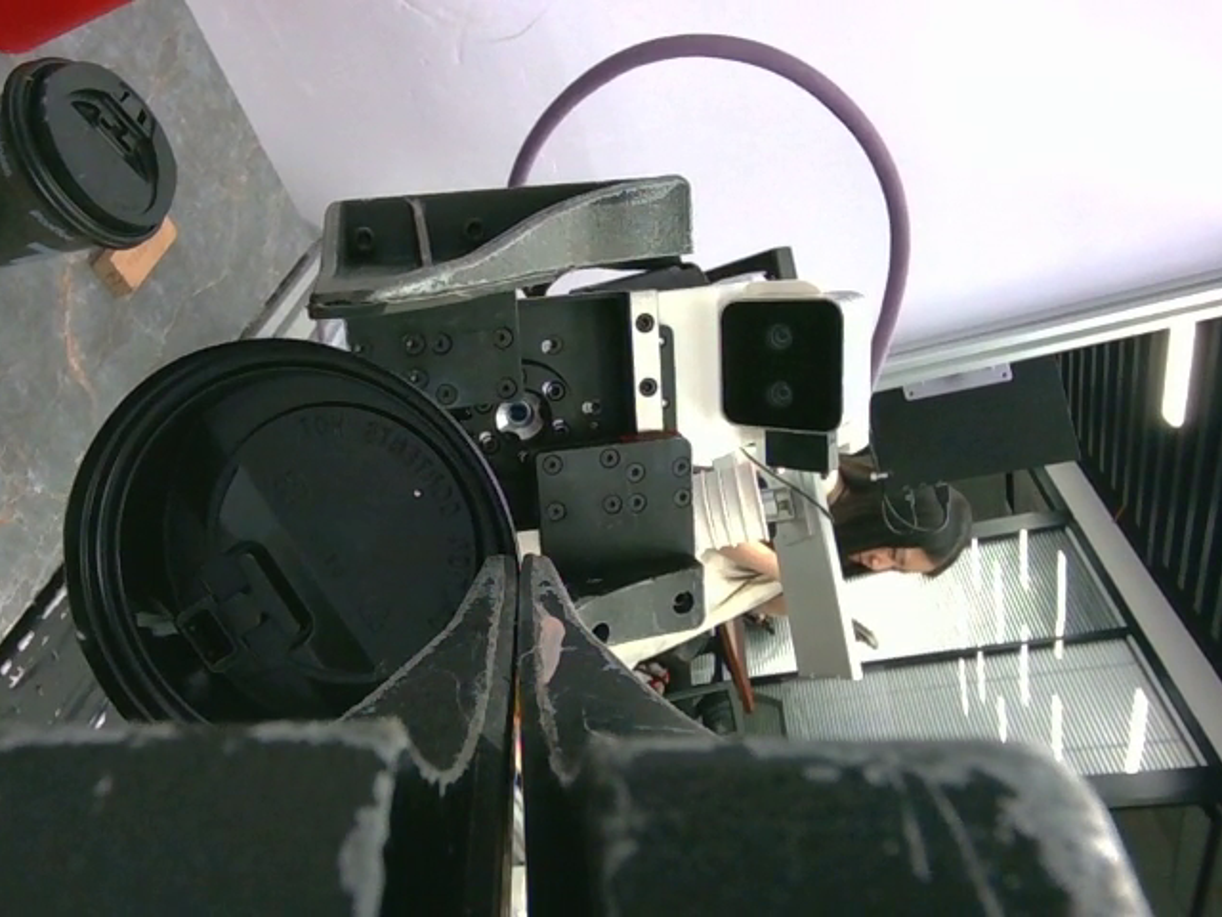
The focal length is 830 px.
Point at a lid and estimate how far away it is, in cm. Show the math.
Location: (285, 524)
Edges: (97, 677), (419, 395)
Apparent size = √((419 − 97)² + (677 − 395)²) = 428 px
Real size ≈ 8.6 cm
Depth = focal length × real size ÷ apparent size = 830 × 8.6 ÷ 428 = 16.7 cm
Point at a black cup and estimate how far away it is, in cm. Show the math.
Location: (44, 182)
Edges: (26, 63), (52, 255)
Apparent size = √((52 − 26)² + (255 − 63)²) = 194 px
Real size ≈ 8.5 cm
Depth = focal length × real size ÷ apparent size = 830 × 8.5 ÷ 194 = 36.4 cm
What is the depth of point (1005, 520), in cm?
445.1
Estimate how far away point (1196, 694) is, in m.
3.558
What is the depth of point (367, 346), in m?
0.239
